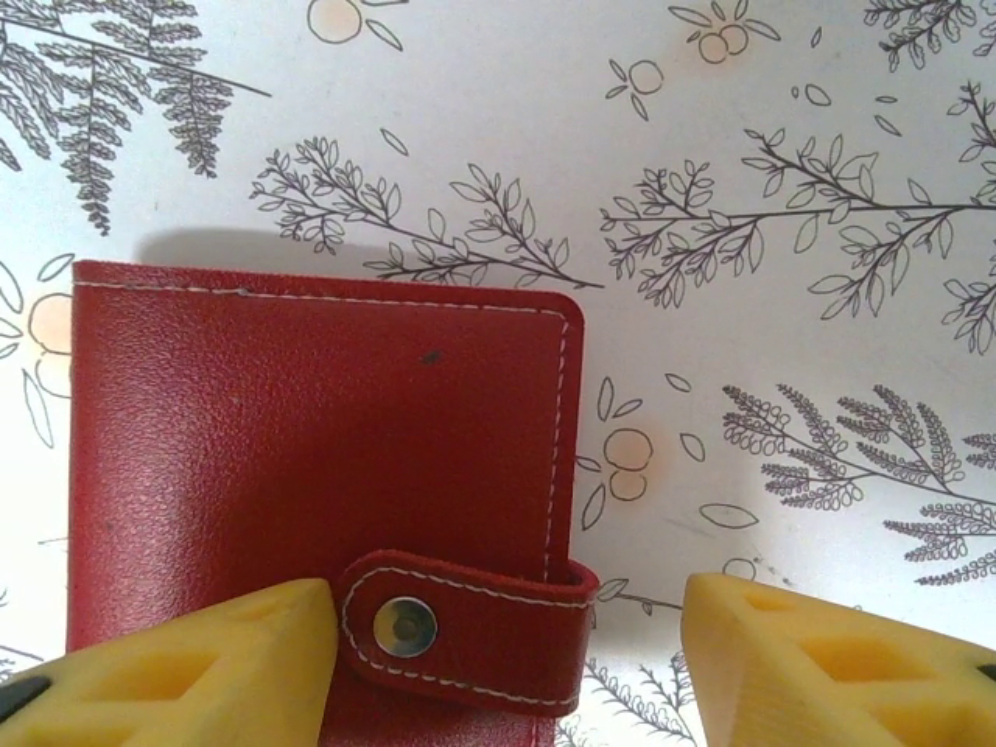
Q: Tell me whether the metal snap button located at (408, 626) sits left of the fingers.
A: Yep.
